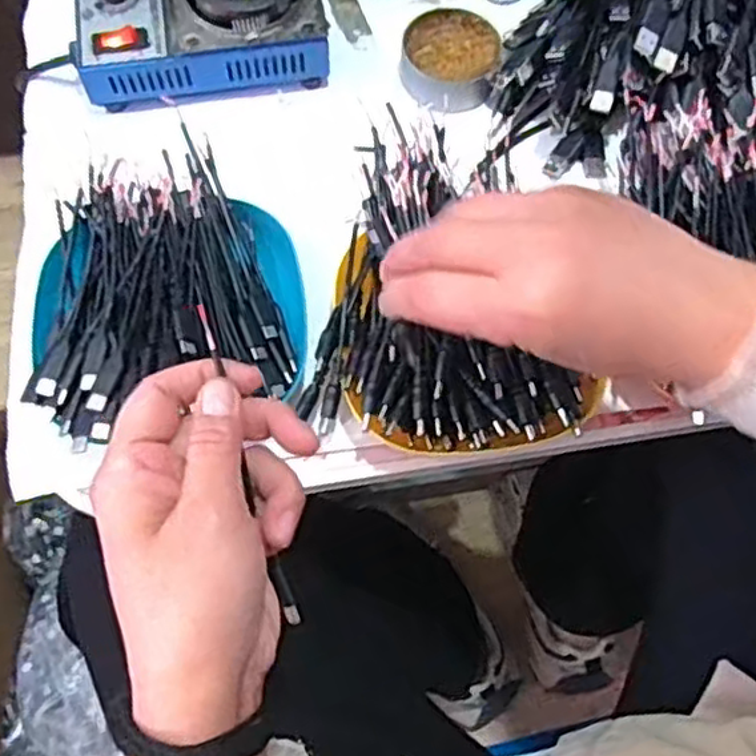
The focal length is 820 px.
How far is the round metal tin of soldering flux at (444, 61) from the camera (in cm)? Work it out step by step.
Opposite edges: (451, 8), (451, 113)
Physical size ≈ 6.8 cm
Size in pixels = 113 - 8 = 105 px
Depth = focal length * physical size / size in pixels = 820 * 6.8 / 105 = 53.1 cm
